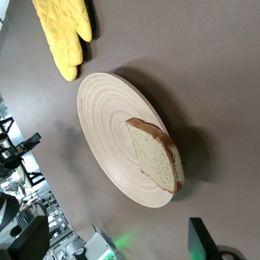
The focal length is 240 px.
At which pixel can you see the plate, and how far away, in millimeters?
(104, 129), 551 millimeters

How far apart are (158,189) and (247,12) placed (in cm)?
33.1

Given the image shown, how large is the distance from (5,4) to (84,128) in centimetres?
51.8

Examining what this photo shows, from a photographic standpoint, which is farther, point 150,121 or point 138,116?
point 138,116

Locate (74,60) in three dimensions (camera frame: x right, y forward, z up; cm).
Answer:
(-11.7, 50.8, 14.7)

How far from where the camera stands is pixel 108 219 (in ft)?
2.960

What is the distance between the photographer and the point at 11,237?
2.257 feet

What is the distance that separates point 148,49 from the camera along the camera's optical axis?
0.368 m

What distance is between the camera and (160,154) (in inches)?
13.69

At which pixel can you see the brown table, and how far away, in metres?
[233, 67], 0.275 metres

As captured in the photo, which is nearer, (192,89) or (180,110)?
(192,89)

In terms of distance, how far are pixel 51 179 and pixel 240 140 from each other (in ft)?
4.337

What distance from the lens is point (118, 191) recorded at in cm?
70.1

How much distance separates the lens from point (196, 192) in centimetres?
42.6

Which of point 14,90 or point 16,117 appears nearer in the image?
point 14,90

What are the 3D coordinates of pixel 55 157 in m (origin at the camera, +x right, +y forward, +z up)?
(-0.343, 1.111, -0.131)

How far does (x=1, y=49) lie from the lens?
3.406 feet

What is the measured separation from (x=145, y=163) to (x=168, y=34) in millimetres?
215

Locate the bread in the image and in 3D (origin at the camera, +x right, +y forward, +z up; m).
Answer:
(154, 154), at (0.039, 0.366, -0.039)

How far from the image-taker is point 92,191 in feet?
2.997
